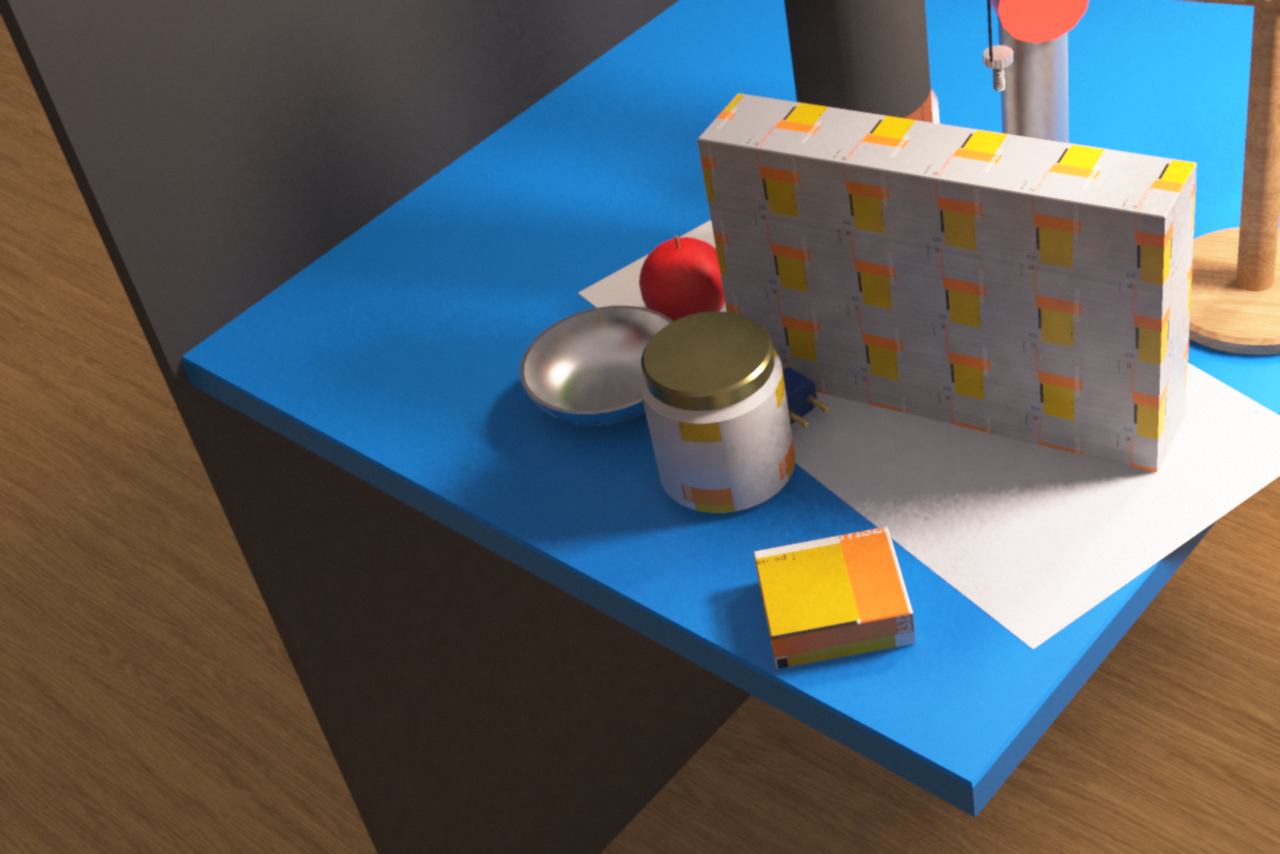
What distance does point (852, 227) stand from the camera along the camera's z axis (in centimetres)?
107.5

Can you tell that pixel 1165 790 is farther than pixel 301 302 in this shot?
Yes

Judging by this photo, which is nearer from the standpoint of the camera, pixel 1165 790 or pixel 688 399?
pixel 688 399

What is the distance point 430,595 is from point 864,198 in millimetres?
749

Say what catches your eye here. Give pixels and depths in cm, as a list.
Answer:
- box [961,271]: 105.4 cm

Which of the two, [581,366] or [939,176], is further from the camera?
[581,366]

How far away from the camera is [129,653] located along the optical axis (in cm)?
242.5

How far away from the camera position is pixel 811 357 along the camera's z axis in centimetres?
116.8

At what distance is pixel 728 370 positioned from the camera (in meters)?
1.06

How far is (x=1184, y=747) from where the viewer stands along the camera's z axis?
2.02 metres

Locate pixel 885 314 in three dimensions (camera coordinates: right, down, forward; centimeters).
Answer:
(15.4, -7.0, 110.8)

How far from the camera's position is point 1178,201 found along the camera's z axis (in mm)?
972

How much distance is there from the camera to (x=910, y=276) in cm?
107.7

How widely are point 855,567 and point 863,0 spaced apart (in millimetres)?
346

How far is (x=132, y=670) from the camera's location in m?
2.40

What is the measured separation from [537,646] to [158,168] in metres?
0.72

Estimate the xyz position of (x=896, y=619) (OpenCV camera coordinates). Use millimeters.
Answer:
(144, 108, 996)

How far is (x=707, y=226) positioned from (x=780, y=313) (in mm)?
217
